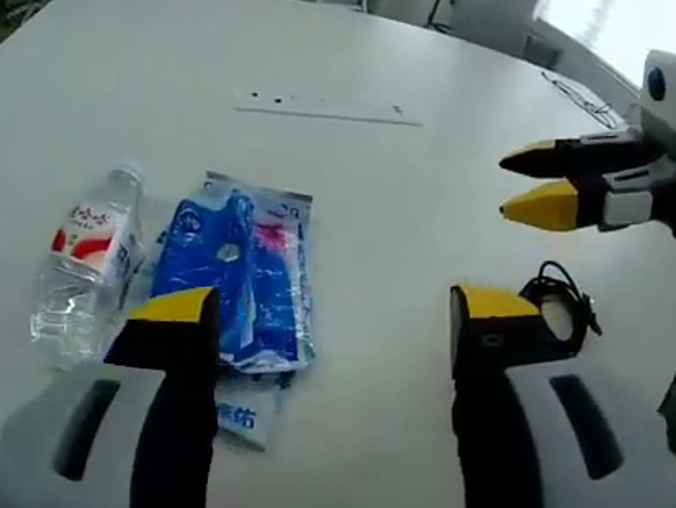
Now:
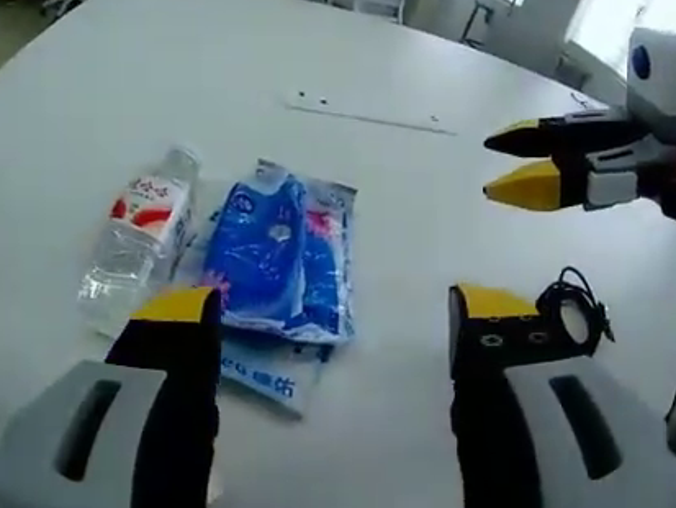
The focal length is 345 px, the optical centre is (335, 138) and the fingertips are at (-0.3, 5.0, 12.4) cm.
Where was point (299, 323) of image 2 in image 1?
[252, 351]
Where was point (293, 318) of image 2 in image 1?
[244, 348]
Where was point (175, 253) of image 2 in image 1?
[122, 281]
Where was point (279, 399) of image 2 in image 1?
[239, 431]
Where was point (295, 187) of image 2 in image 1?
[241, 202]
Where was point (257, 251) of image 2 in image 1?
[206, 274]
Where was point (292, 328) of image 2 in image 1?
[243, 359]
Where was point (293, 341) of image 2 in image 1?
[247, 373]
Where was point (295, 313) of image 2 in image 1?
[246, 343]
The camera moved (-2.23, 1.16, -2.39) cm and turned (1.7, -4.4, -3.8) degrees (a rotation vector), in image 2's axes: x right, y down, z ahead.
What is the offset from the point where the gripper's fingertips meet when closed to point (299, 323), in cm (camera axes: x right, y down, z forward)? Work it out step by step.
Match in image 1: (252, 351)
Lens distortion: too large to triangulate
Depth by eye ~ 19.9 cm
Right of the camera ~ -2.3 cm
Down from the camera ~ 11.9 cm
Offset = (right, down, depth) - fingertips = (-2.3, 11.9, 19.9) - (-0.3, 5.0, 12.4) = (-2.0, 6.9, 7.5) cm
Between the fingers? no
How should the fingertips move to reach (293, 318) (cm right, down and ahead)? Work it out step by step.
Match in image 1: (244, 348)
Lens distortion: too large to triangulate
Depth by eye ~ 19.5 cm
Right of the camera ~ -2.6 cm
Down from the camera ~ 11.3 cm
Offset = (right, down, depth) - fingertips = (-2.6, 11.3, 19.5) - (-0.3, 5.0, 12.4) = (-2.3, 6.3, 7.1) cm
Between the fingers? no
